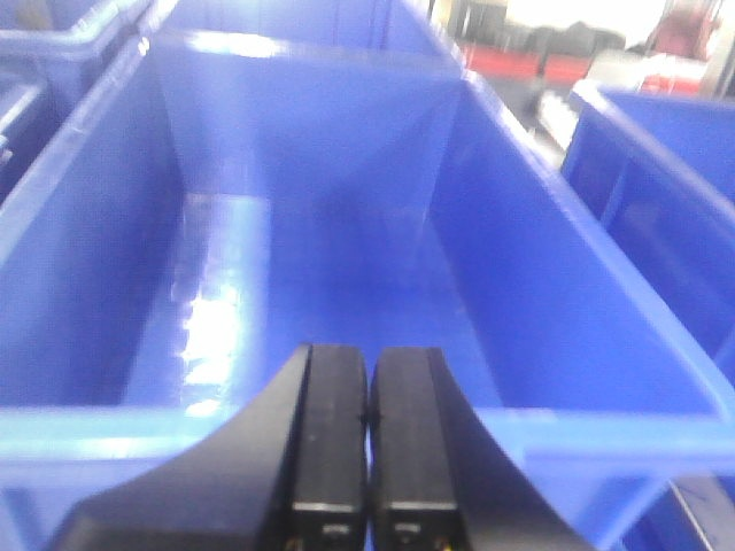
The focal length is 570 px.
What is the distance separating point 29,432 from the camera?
0.196m

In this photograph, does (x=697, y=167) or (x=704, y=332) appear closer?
(x=704, y=332)

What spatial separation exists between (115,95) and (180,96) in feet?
0.490

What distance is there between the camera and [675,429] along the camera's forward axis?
0.781 feet

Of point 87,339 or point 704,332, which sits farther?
point 704,332

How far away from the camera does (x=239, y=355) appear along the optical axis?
44.8 cm

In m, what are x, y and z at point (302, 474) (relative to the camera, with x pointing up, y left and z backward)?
(-0.033, 0.007, -0.083)

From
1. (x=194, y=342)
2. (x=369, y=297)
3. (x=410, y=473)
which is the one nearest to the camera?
(x=410, y=473)

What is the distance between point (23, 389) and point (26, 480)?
0.340 ft

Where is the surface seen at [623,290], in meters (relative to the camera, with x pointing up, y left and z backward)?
(-0.023, -0.152, -0.322)

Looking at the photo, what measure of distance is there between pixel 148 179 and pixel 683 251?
1.518 feet

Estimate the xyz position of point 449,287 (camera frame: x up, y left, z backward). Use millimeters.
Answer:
(-38, -95, -561)

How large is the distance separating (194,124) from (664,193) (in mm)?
451

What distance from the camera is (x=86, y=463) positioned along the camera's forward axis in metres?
0.199

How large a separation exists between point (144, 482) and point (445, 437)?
0.141 ft

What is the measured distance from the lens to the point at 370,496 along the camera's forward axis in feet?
0.259

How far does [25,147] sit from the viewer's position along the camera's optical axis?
16.23 inches

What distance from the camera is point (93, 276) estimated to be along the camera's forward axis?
1.271 ft

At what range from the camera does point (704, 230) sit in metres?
0.432

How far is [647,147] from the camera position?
49.2 centimetres

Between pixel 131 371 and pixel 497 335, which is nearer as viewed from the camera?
pixel 131 371

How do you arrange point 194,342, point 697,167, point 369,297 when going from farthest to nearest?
point 697,167, point 369,297, point 194,342

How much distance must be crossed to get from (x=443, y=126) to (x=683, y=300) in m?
0.293
